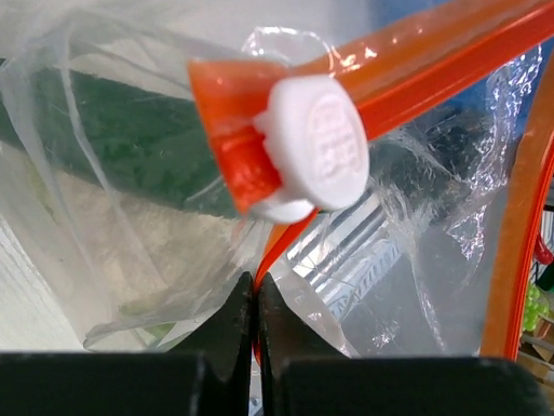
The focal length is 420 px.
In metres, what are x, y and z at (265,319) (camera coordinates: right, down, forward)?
(-0.003, 0.027, 0.100)

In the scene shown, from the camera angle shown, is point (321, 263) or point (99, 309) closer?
point (99, 309)

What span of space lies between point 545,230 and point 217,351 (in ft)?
3.430

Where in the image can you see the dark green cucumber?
[126,146]

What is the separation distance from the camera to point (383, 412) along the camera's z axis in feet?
0.102

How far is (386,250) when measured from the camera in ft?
1.644

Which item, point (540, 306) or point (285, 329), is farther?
point (540, 306)

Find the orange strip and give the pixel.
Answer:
[440, 59]

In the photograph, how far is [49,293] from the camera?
250 millimetres

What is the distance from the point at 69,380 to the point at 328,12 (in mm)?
381

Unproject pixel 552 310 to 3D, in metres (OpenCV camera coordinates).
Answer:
(1.057, 0.395, 1.630)

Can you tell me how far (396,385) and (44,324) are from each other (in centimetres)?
27.4

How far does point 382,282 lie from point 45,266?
381 millimetres

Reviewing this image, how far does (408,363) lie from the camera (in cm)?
3.4

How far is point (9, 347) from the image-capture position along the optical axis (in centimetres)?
24.0

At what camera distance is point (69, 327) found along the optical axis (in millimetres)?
264

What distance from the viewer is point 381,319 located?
53.4 centimetres

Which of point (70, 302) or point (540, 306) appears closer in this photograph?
point (70, 302)

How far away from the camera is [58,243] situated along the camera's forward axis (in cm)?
24.6
